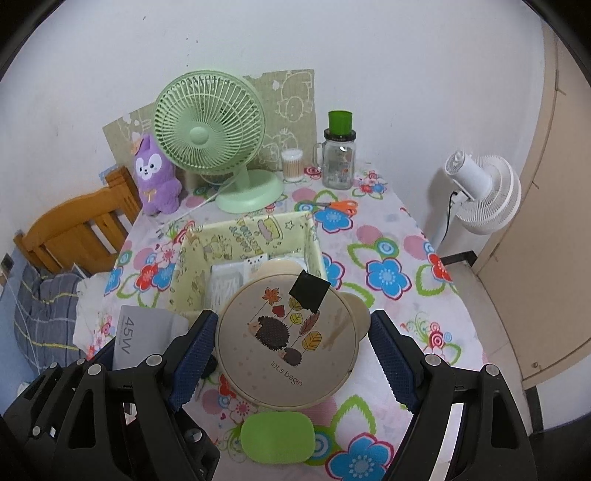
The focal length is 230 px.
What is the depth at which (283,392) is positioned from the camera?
9.5 cm

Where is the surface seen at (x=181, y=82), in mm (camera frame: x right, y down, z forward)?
(-180, -272, 254)

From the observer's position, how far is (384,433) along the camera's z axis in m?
0.203

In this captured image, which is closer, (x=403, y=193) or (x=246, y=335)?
(x=246, y=335)

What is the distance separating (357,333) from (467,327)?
31.4 cm

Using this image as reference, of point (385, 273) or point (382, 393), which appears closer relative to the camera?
point (382, 393)

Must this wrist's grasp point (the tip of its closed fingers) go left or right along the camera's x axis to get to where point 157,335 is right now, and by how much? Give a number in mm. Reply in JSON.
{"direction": "left", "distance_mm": 78}

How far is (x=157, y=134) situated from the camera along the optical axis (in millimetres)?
329

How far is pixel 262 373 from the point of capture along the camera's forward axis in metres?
0.099

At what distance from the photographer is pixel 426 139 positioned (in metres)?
0.583

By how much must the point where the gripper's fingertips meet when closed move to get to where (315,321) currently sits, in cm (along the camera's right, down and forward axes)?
(1.0, -0.2, -1.8)

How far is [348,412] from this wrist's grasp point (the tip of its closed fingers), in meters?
0.205

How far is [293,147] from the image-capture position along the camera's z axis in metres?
0.580

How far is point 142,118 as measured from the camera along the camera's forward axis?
423 mm

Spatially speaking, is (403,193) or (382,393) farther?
(403,193)

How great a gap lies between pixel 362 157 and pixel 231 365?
26.54 inches

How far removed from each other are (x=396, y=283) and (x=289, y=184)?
1.183 ft

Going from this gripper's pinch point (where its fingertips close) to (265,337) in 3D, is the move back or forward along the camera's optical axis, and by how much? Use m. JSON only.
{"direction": "back", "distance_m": 0.021}

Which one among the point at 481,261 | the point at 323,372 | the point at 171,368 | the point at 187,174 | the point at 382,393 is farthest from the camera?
the point at 481,261

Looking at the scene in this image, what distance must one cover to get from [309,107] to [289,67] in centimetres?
12.4

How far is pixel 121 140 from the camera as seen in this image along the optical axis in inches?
17.57

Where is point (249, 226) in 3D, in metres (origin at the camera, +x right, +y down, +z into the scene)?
(-0.068, -0.040, 0.340)

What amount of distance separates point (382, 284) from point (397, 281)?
2.8 centimetres

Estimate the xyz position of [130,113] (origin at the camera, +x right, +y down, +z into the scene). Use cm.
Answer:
(-43.4, -37.1, 40.1)

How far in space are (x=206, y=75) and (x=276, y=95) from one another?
26.2cm

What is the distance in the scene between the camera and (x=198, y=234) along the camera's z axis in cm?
33.8

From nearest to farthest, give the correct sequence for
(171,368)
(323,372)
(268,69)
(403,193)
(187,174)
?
(171,368)
(323,372)
(268,69)
(187,174)
(403,193)
